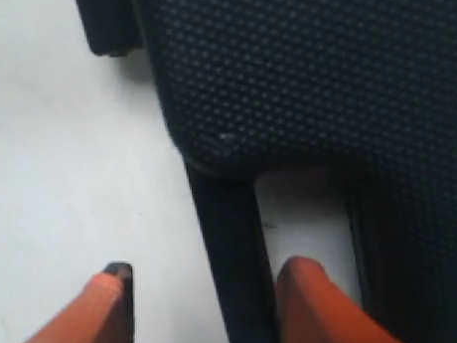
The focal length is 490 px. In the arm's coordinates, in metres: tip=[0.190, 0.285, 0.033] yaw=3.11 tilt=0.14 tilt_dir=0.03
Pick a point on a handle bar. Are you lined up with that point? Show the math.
Handle bar: pixel (224, 218)
Spot straight below the gripper: (211, 288)
Offset right in the picture ≈ 0.001 m
Offset up in the picture ≈ 0.019 m
Picture right, in the arm's axes = (cos(yaw), sin(yaw)) = (cos(3.11), sin(3.11)) = (-1.000, 0.032)
Picture up, in the arm's axes = (-sin(yaw), cos(yaw)) = (-0.032, -1.000)
Move = offset right · picture right + offset up · picture up = 0.001 · (-1.000, 0.032) + 0.019 · (-0.032, -1.000) = (-0.002, -0.019) m
Goal = tip + move = (0.190, 0.285) + (-0.002, -0.019) = (0.188, 0.266) m
Length of the move = √((-0.002)² + (-0.019)²) = 0.019 m
Lined up (within 0.02 m)? 0.019 < 0.02, so yes
